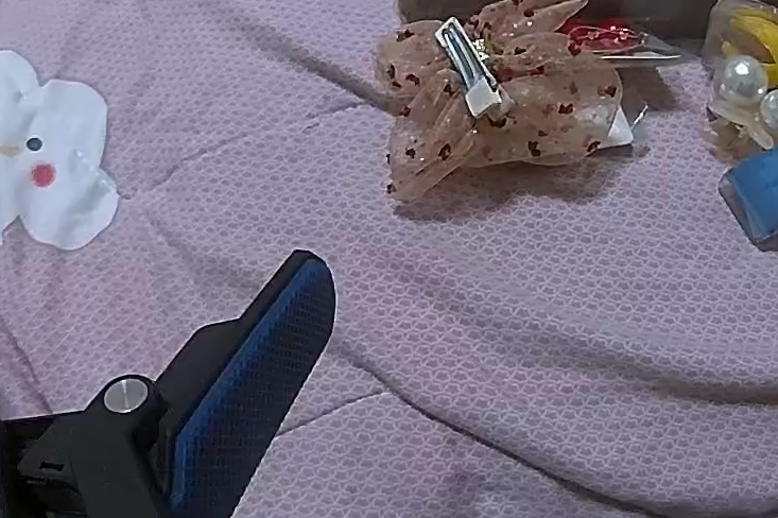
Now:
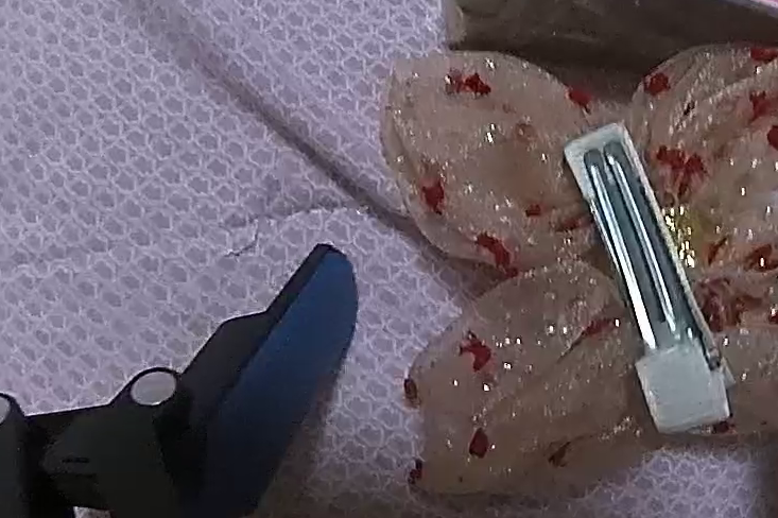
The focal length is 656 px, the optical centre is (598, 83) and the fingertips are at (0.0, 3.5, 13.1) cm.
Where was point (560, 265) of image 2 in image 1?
[437, 73]
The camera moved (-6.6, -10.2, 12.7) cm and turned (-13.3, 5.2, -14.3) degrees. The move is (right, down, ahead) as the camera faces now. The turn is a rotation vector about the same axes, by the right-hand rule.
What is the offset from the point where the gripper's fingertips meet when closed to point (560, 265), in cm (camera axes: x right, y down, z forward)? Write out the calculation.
Same point in image 1: (437, 73)
Lens distortion: small
Corrected for the turn = (437, 73) rotated by (13.3, -5.2, 14.3) degrees = (393, -134)
Parallax in y = -134 - 265 = -399 px
Pixels from centre = -134 - 83 = -217 px
Depth = (focal length * move down - pixels from centre * move ahead) / parallax = (656 * (-10.2) - (-217) * 12.7) / (-399) = (-6691.2 - (-2755.9)) / (-399) = -3935.3 / (-399) = 9.9 cm
Right of the camera = (x - centre x) * depth / focal length = (560 - 598) * 9.9 / 656 = -0.6 cm
Down from the camera = (y - centre y) * depth / focal length = (265 - 83) * 9.9 / 656 = 2.7 cm
Offset = (right, down, depth) - fingertips = (-0.6, 2.7, 9.9) - (0.0, 3.5, 13.1) = (-0.6, -0.8, -3.2) cm
Between the fingers? maybe
